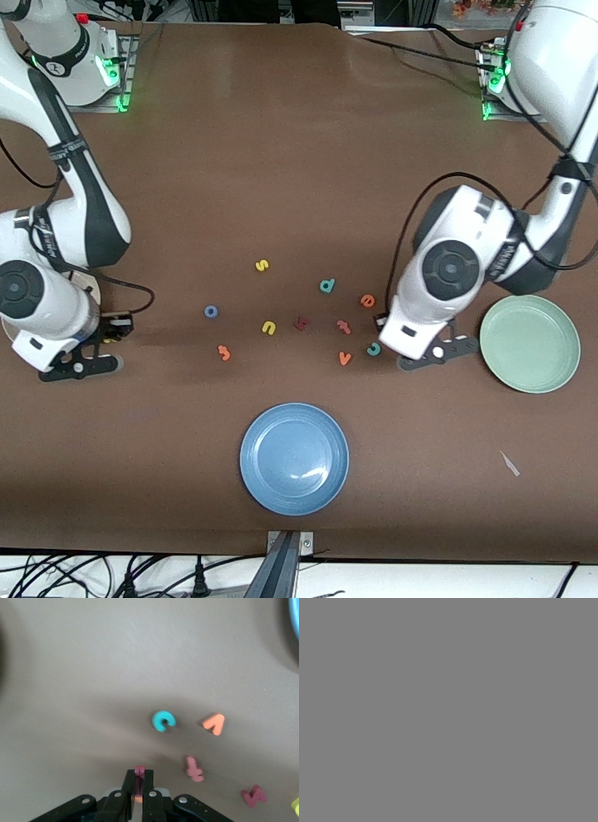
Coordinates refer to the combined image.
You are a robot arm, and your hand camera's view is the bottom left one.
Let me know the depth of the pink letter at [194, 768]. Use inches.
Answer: 8.8 in
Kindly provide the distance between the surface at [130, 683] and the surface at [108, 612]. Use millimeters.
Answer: 83 mm
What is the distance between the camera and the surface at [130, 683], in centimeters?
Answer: 21.6 cm
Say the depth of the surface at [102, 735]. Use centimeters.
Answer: 22.9 cm
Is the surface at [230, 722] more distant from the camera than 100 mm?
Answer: Yes
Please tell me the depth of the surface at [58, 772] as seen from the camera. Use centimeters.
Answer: 24.2 cm
